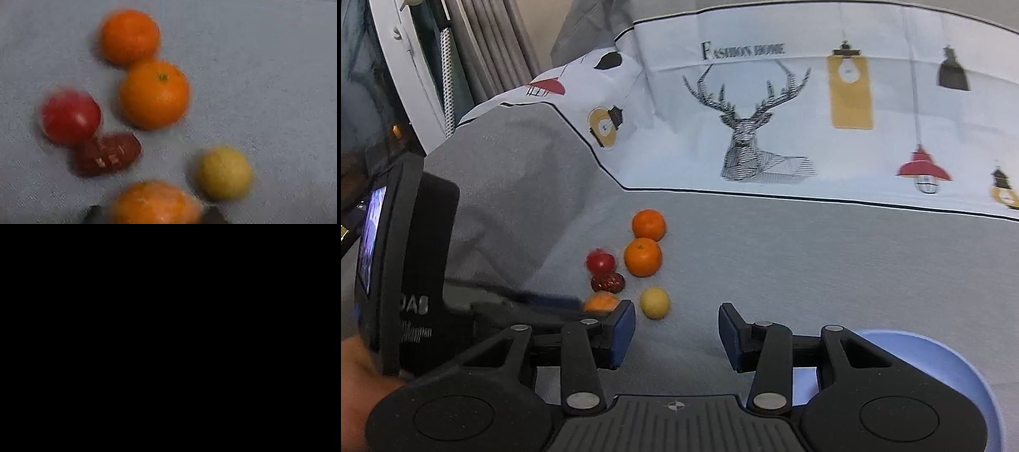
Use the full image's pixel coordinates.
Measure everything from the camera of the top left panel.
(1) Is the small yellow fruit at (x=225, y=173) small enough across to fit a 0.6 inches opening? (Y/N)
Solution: N
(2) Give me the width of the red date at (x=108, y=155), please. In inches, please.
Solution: 0.8
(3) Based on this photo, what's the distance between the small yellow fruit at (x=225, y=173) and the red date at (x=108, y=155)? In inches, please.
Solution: 2.2
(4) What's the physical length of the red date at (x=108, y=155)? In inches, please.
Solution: 1.4
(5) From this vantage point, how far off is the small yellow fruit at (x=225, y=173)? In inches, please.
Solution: 7.2
